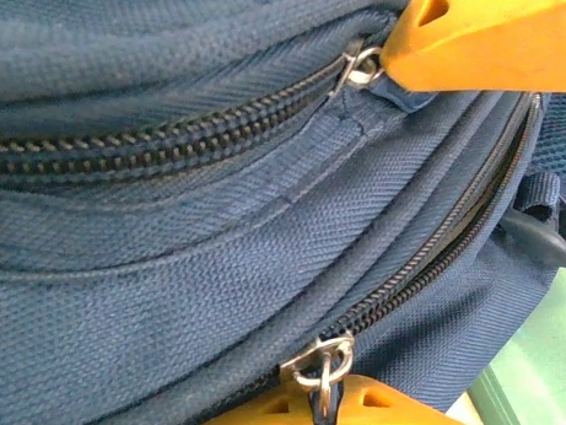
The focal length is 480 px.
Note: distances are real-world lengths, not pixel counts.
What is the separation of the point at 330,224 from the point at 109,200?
0.037 m

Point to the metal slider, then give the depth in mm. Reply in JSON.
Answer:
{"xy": [323, 365], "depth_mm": 84}

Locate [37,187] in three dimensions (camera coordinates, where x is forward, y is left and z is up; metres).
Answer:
(0.067, 0.033, 0.003)

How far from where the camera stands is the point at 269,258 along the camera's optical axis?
8.0cm

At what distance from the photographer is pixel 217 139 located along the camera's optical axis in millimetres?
73

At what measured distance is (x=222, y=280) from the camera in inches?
3.00

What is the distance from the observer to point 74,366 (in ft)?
0.219

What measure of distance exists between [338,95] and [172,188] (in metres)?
0.032

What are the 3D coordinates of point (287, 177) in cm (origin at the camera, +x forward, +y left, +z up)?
(8.2, -0.1, 0.6)

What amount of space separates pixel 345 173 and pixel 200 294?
34mm

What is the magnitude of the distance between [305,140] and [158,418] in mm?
49

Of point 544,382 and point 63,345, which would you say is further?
point 544,382

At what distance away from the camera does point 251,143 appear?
76 mm

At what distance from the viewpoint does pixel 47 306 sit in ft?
0.218

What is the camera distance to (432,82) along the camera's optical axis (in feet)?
0.255

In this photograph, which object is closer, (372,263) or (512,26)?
(512,26)

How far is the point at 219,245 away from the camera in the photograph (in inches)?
3.03
